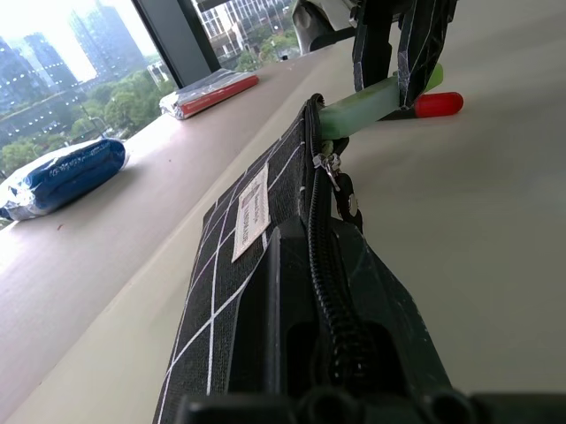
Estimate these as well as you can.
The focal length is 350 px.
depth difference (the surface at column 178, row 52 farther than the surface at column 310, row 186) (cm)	114.6
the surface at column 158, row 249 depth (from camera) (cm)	26.5
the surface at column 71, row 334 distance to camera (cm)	21.9
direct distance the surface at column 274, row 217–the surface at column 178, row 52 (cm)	131.8
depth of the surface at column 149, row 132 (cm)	67.0
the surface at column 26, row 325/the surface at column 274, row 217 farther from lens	surface at column 26, row 325
